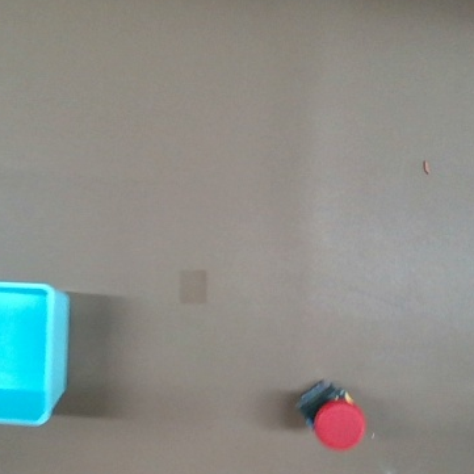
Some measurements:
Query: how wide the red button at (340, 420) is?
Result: 3.9 cm.
